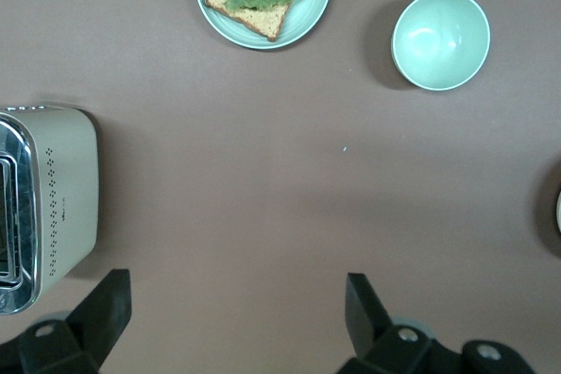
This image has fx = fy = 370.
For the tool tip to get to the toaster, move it 25.8 cm to the left, 3.5 cm up and 25.4 cm forward.
